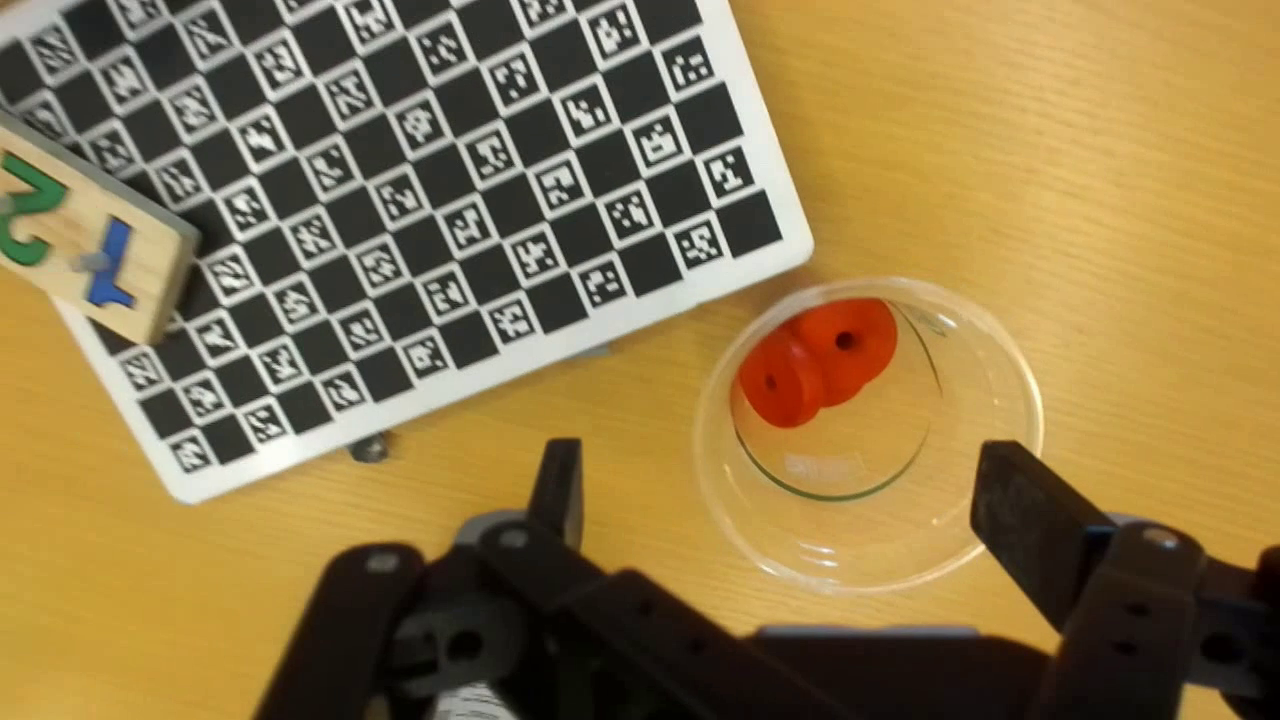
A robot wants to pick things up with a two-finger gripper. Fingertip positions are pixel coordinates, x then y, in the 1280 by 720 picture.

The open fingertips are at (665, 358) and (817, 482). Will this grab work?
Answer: No

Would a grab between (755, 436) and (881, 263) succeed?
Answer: Yes

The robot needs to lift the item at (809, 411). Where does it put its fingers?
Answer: [[760, 295], [867, 406]]

